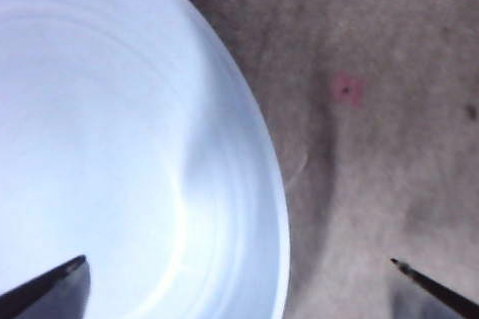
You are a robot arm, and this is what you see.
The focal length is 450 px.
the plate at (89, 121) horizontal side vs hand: left
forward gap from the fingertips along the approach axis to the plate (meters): 0.057
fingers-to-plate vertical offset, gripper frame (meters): up by 0.030
